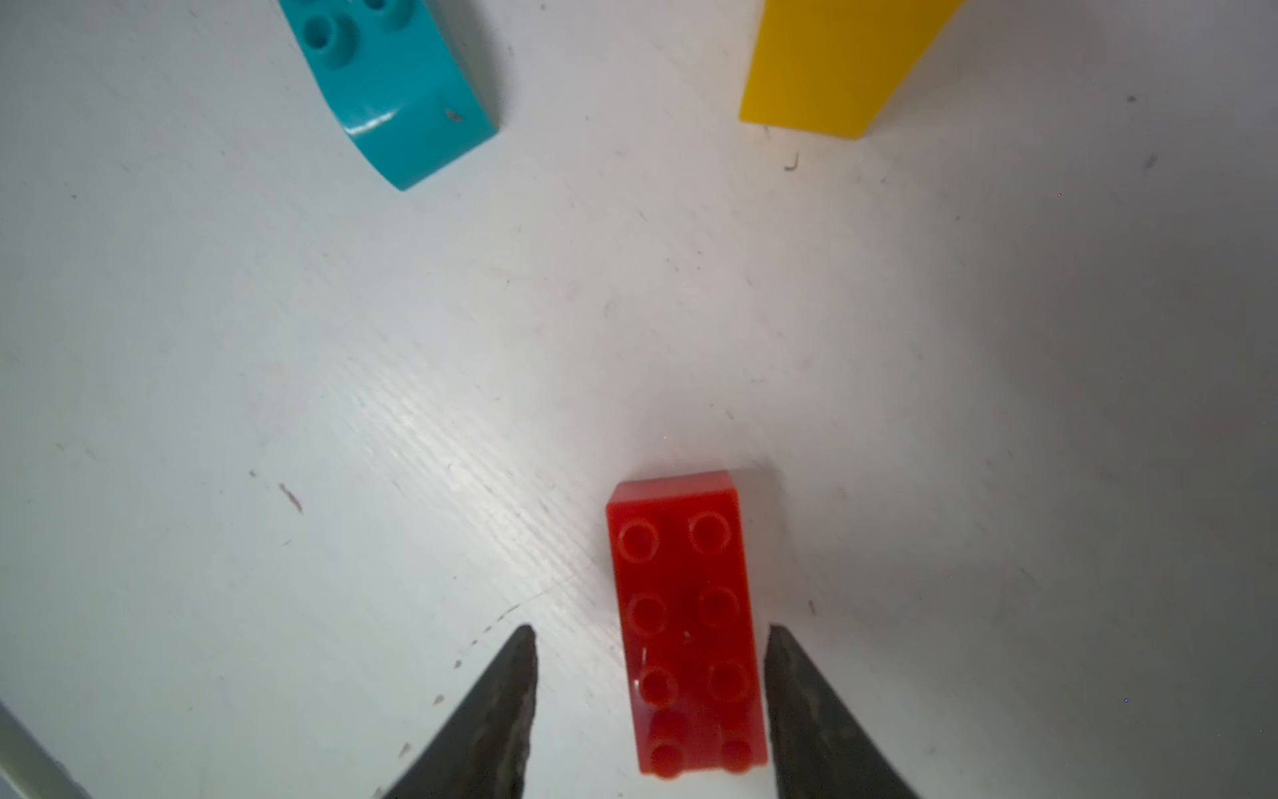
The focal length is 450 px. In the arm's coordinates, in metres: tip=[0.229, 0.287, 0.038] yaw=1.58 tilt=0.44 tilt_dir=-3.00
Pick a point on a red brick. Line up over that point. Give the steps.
Red brick: pixel (685, 622)
Where the gripper would land: (645, 638)
Error right in the picture ≈ 0.009 m
Error up in the picture ≈ 0.003 m
Picture right, in the arm's axes = (cos(yaw), sin(yaw)) = (cos(1.58), sin(1.58)) = (-0.009, 1.000)
Picture up, in the arm's axes = (-sin(yaw), cos(yaw)) = (-1.000, -0.009)
Move = error right · picture right + error up · picture up = 0.009 · (-0.009, 1.000) + 0.003 · (-1.000, -0.009) = (-0.003, 0.009) m
Goal = tip + move = (0.229, 0.287) + (-0.003, 0.009) = (0.226, 0.296) m
Distance to move = √((-0.003)² + 0.009²) = 0.009 m
Lined up before the move (within 0.02 m)? 0.009 < 0.02, so yes
